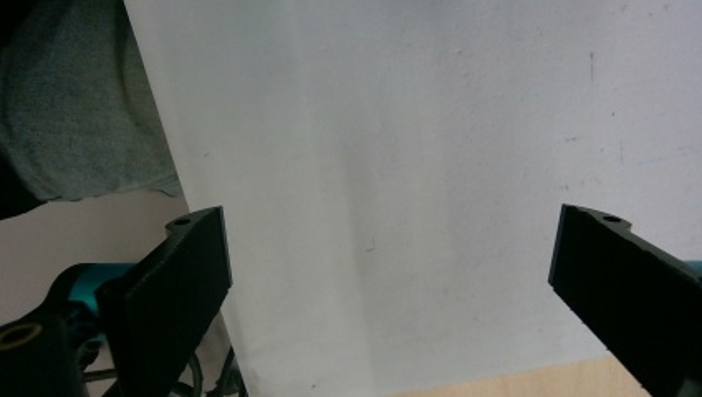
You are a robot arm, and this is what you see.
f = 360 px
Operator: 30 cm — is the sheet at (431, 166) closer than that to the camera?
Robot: Yes.
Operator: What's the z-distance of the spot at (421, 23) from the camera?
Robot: 19.0 cm.
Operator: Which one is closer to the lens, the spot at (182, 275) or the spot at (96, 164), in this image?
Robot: The spot at (182, 275).
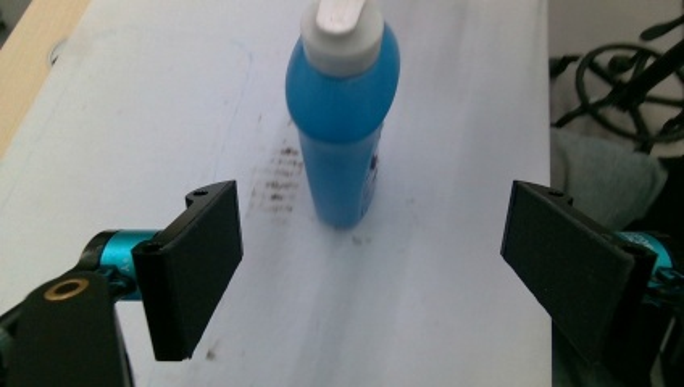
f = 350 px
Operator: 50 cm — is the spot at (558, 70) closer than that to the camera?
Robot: No.
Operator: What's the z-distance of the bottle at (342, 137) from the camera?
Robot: 15.6 cm.
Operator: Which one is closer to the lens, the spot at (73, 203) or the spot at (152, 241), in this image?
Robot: The spot at (152, 241).
